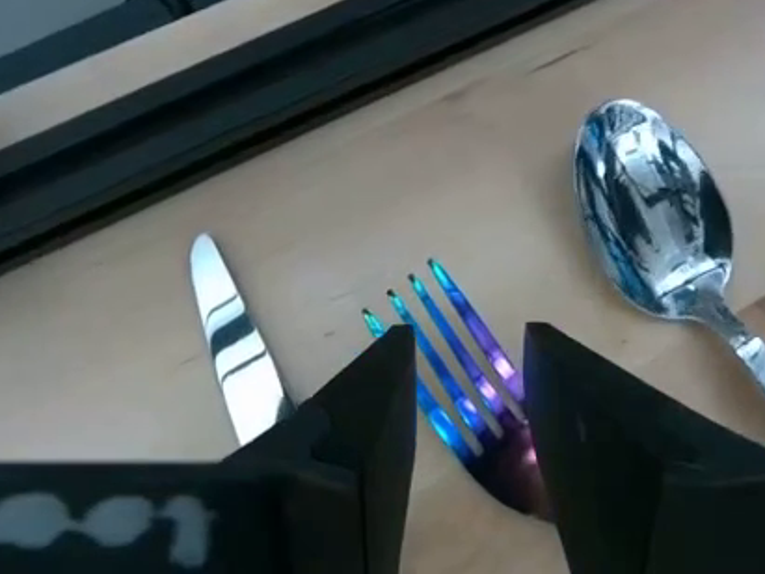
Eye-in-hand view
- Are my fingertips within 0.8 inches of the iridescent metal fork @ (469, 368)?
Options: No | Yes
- No
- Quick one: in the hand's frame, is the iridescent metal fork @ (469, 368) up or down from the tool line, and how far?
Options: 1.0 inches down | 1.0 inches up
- 1.0 inches down
